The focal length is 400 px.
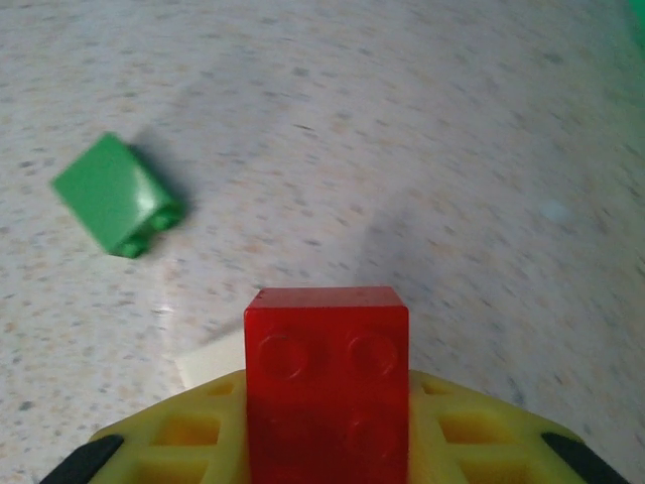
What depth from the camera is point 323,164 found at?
0.528 ft

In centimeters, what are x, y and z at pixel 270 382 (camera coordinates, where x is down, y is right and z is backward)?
(2.6, -1.0, -7.6)

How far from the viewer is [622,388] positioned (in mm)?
144

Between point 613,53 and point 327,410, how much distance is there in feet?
0.59

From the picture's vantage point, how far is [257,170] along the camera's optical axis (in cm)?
16.2

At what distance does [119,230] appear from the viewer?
0.15m

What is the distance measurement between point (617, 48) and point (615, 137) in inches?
1.49

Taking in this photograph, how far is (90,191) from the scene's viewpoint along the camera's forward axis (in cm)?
15.0

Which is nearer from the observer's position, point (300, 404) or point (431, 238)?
point (300, 404)

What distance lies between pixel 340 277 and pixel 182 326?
2.57 inches

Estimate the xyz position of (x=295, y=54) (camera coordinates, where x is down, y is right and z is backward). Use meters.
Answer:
(-0.082, -0.012, -0.168)

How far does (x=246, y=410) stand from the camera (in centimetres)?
7.3

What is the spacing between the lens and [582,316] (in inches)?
5.81

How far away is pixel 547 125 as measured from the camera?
15.7 cm

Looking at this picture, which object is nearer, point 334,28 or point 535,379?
point 535,379

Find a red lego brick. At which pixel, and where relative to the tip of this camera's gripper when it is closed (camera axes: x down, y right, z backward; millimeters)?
(329,373), offset (-10, 0, 17)

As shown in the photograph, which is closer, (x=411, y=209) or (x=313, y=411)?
(x=313, y=411)

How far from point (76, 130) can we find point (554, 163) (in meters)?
0.20
